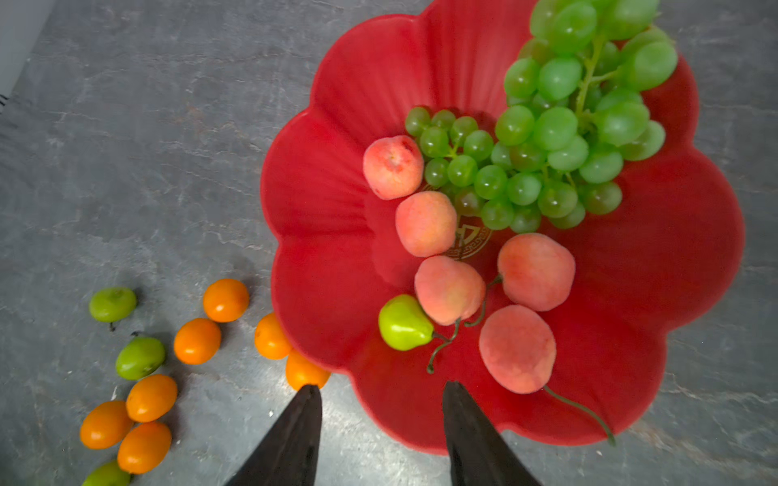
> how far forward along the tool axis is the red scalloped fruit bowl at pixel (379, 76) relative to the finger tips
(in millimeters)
162
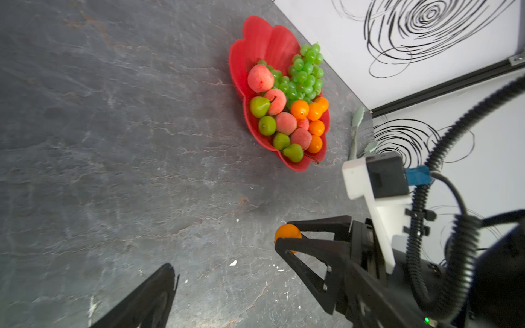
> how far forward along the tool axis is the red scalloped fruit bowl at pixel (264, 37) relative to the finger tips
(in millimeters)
317
